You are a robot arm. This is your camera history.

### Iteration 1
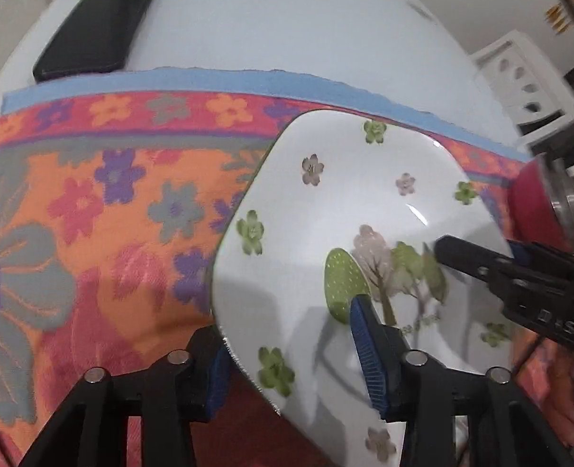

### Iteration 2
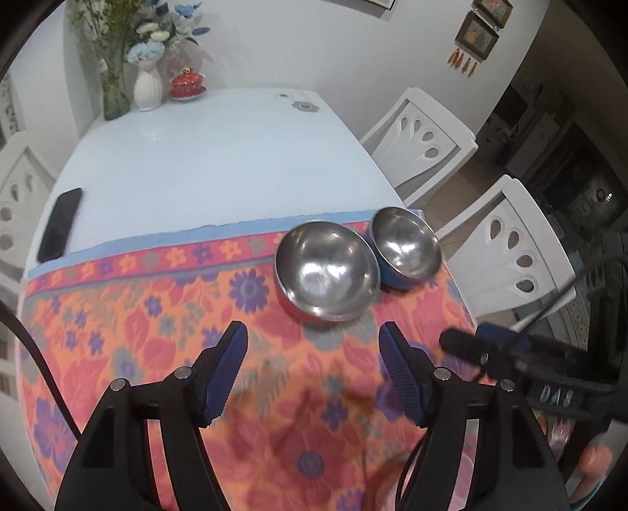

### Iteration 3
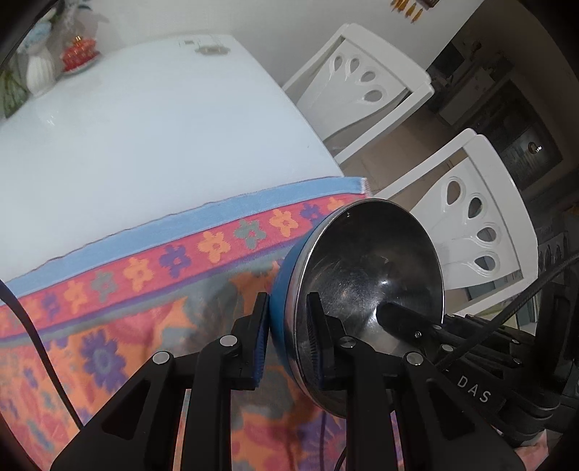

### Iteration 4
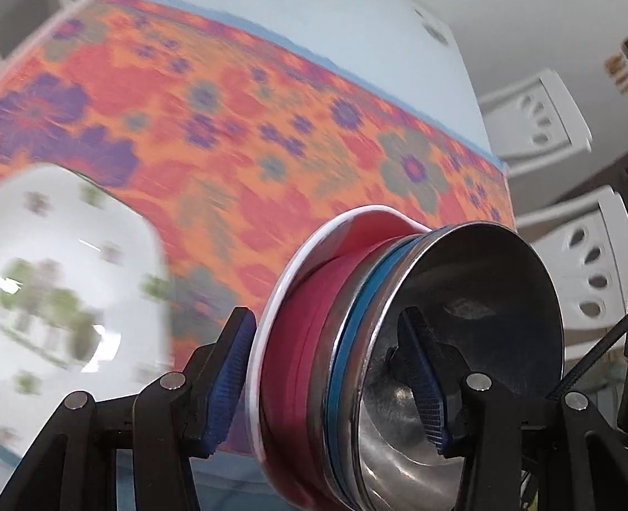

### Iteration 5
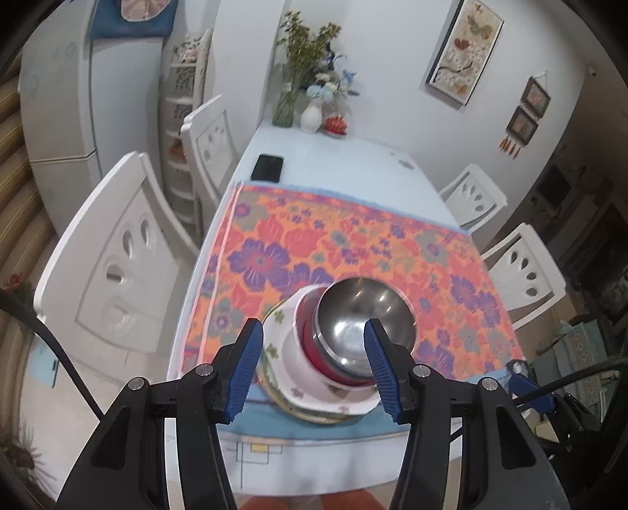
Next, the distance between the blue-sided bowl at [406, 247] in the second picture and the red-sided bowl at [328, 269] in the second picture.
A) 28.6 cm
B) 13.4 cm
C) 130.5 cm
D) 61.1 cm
B
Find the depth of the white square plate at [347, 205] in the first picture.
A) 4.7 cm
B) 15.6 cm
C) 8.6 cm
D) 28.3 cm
B
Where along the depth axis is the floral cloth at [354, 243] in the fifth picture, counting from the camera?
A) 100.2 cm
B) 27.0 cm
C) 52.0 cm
C
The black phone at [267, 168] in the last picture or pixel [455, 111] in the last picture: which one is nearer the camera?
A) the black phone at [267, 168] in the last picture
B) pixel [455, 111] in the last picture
A
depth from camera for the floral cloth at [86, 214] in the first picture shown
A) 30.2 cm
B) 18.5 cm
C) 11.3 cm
C
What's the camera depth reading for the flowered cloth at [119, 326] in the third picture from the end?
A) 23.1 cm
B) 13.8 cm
B
